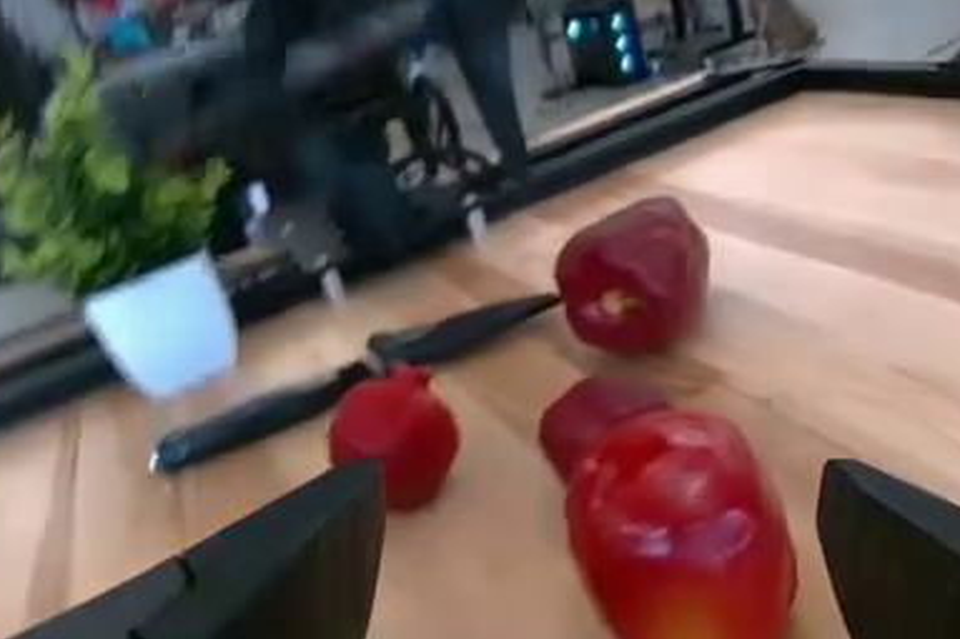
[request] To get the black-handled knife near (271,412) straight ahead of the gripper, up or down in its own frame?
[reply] down
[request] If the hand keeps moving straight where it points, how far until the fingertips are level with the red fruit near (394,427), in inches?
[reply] approx. 6.3 in
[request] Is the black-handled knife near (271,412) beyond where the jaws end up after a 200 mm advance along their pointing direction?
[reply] yes
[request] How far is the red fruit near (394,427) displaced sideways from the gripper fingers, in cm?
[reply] left by 5.7 cm
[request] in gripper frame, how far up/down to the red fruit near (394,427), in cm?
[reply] down by 6.7 cm
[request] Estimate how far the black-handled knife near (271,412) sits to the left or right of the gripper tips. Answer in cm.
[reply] left by 12.8 cm
